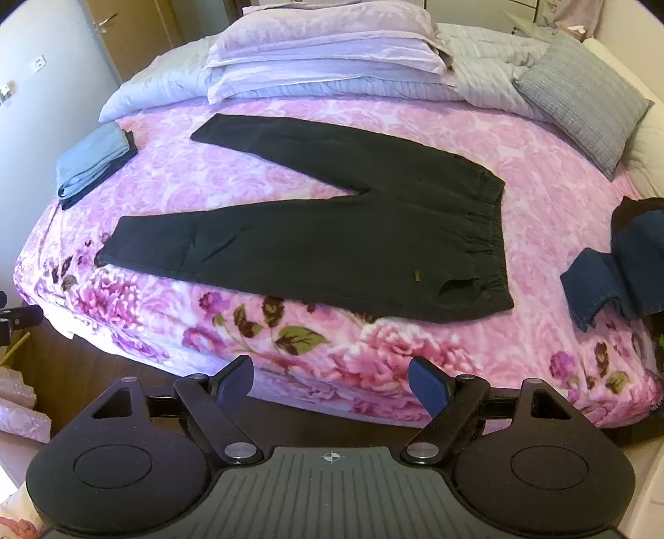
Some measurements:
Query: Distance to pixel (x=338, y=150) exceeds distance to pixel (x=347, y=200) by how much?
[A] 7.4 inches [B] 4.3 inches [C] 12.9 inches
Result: [B] 4.3 inches
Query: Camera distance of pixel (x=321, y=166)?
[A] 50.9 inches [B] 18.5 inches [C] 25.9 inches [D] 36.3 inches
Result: [C] 25.9 inches
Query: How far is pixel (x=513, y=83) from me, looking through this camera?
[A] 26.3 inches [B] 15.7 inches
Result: [A] 26.3 inches
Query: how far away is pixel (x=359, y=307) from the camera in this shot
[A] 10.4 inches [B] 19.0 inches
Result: [B] 19.0 inches
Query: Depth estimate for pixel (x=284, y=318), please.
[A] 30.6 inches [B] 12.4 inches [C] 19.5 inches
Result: [C] 19.5 inches
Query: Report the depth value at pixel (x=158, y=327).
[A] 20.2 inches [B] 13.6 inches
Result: [A] 20.2 inches
